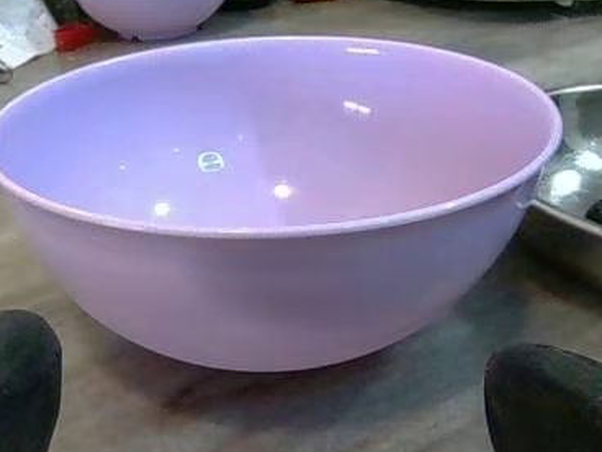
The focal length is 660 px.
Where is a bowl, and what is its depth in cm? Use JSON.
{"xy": [272, 203], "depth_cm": 22.7}
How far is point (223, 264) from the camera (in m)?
0.119
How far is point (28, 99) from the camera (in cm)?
18.6
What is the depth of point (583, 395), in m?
0.078
